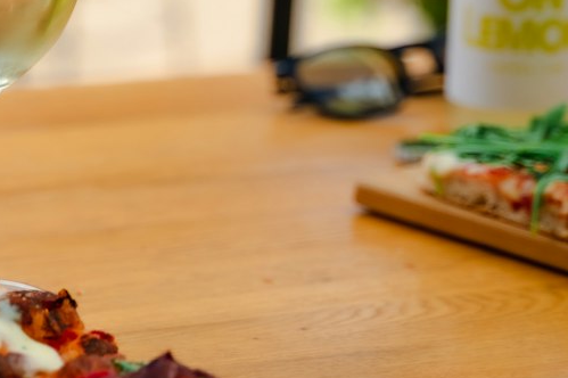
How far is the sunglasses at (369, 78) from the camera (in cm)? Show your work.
Endpoints: (277, 90), (443, 74)
Actual size ≈ 6.7 cm
Apparent size = √((443 − 277)² + (90 − 74)²) = 167 px
Focal length ≈ 4490 px
Depth = focal length × actual size / apparent size = 4490 × 6.7 / 167 = 180.1 cm
